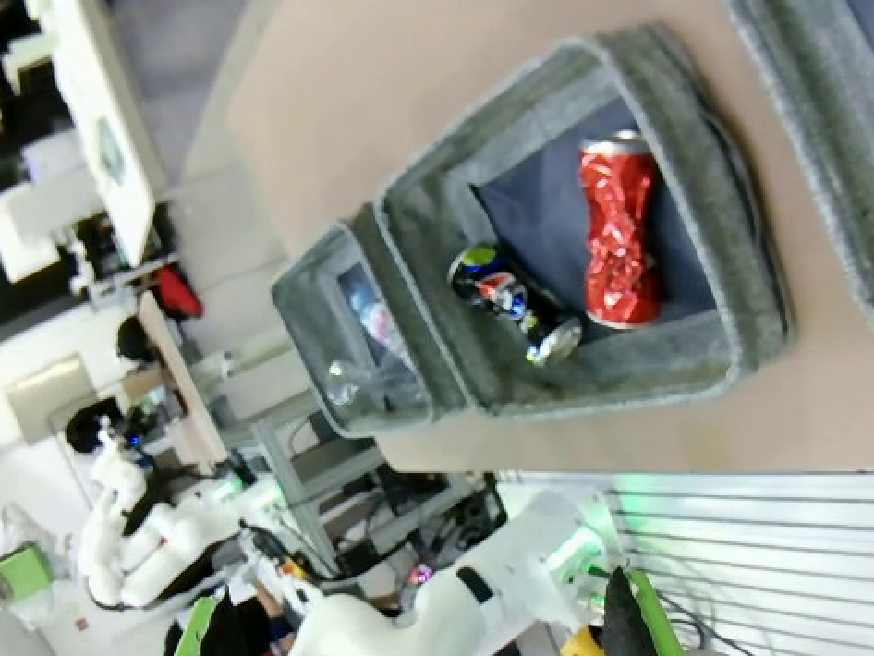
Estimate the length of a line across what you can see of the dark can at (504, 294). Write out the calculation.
Physical size ≈ 11.9 cm
Edge pixels: (461, 255), (569, 354)
Size in pixels = sqrt((569 - 461)^2 + (354 - 255)^2) = 147 px
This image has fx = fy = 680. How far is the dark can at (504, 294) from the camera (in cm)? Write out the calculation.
Depth = focal length * physical size / size in pixels = 680 * 11.9 / 147 = 55.0 cm
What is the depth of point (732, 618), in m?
0.723
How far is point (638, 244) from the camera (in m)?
0.404
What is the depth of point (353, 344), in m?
0.888
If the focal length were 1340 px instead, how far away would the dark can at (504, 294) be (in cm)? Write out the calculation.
Depth = focal length * physical size / size in pixels = 1340 * 11.9 / 147 = 108.5 cm
